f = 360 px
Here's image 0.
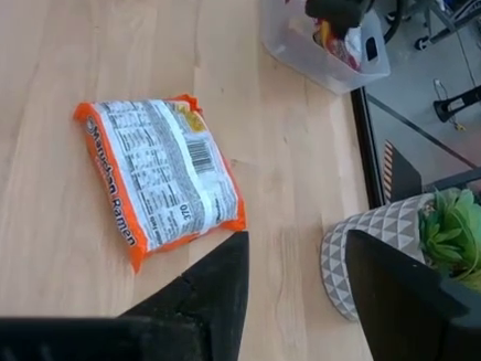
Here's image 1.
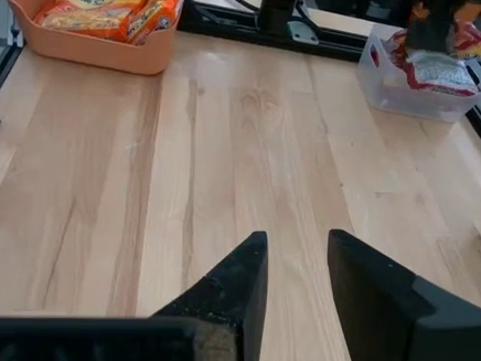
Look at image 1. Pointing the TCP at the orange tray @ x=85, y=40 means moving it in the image up.
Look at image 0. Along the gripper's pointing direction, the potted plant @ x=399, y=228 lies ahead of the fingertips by 21.7 centimetres.
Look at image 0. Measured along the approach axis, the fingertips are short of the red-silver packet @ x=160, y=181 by 16.6 centimetres.
